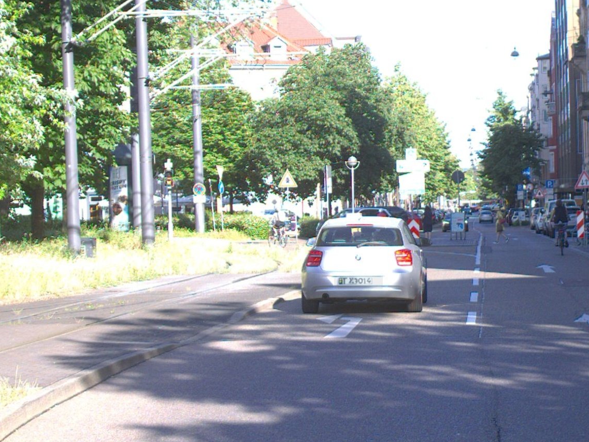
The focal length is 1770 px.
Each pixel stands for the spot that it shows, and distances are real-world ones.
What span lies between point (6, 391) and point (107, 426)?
1344 mm

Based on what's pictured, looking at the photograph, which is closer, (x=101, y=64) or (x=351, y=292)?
(x=351, y=292)

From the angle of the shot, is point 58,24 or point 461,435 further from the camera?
point 58,24

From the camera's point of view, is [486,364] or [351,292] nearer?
[486,364]

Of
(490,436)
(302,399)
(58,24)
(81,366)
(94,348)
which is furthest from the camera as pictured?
(58,24)

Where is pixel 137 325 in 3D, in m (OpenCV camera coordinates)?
(-2.05, 1.36, 23.32)

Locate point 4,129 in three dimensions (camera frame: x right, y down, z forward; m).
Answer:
(-5.43, -1.70, 33.46)

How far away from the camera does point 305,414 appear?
44.2ft

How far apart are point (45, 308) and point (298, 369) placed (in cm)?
1097

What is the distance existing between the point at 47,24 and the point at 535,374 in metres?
28.2

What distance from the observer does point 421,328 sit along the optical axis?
22081 mm

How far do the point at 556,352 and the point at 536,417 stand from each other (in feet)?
18.9

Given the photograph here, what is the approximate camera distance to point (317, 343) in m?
20.4

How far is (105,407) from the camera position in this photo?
45.5 ft

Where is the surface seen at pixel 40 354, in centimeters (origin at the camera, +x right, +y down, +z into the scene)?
(-264, 138, 1854)

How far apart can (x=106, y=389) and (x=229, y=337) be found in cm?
629

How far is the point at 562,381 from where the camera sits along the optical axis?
15.7 meters

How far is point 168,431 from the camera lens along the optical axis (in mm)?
12326

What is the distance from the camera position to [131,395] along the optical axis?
14.9 m

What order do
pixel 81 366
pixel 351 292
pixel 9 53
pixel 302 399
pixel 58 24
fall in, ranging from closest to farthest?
pixel 302 399 < pixel 81 366 < pixel 351 292 < pixel 9 53 < pixel 58 24

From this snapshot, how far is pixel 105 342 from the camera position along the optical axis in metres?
20.4

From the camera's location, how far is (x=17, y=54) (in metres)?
34.0

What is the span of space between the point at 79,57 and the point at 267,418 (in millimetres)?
29874
